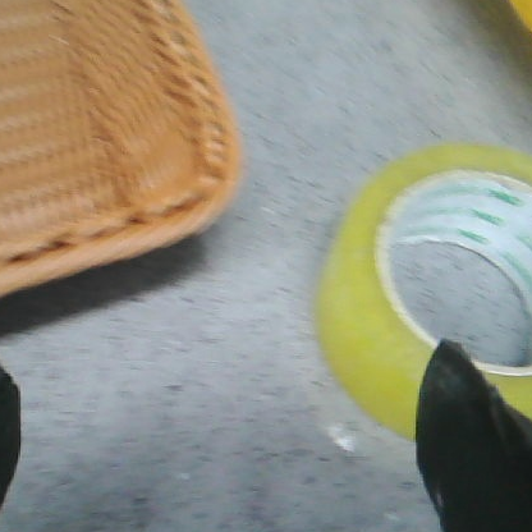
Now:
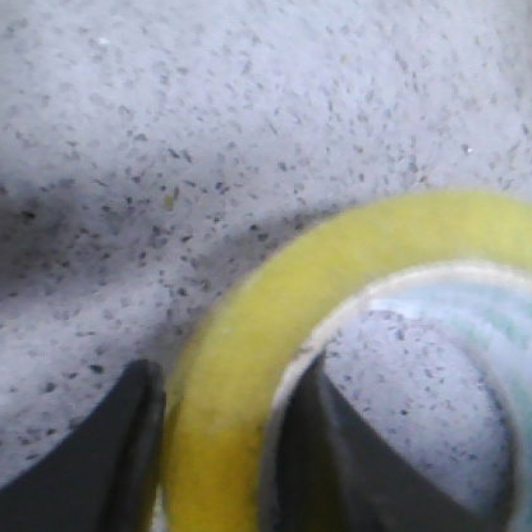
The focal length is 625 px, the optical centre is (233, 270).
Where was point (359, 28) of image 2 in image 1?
[405, 119]
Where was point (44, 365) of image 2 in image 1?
[259, 285]
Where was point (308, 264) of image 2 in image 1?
[396, 190]
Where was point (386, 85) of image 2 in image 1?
[426, 143]
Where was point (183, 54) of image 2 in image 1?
[311, 138]
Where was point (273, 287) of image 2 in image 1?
[381, 200]
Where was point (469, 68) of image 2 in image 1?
[473, 131]
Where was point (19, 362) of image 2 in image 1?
[247, 284]
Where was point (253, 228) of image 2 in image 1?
hidden
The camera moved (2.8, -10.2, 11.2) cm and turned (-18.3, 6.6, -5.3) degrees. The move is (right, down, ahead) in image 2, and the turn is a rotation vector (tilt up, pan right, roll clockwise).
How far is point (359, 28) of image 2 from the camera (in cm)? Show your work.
Match in image 1: (405, 119)
Lens distortion: small
Corrected for the turn = (405, 119) rotated by (18.3, -6.6, 5.3) degrees = (372, -94)
Parallax in y = -94 − 28 = -122 px
Pixels from centre = -94 − 270 = -364 px
Depth = (focal length × move down − pixels from centre × move ahead) / parallax = (625 × (-10.2) − (-364) × 11.2) / (-122) = (-6375 − (-4076.8)) / (-122) = -2298.2 / (-122) = 18.8 cm
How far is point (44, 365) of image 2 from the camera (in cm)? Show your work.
Match in image 1: (259, 285)
Lens distortion: small
Corrected for the turn = (259, 285) rotated by (18.3, -6.6, 5.3) degrees = (194, 79)
Parallax in y = 79 − 365 = -286 px
Pixels from centre = 79 − 270 = -191 px
Depth = (focal length × move down − pixels from centre × move ahead) / parallax = (625 × (-10.2) − (-191) × 11.2) / (-286) = (-6375 − (-2139.2)) / (-286) = -4235.8 / (-286) = 14.8 cm
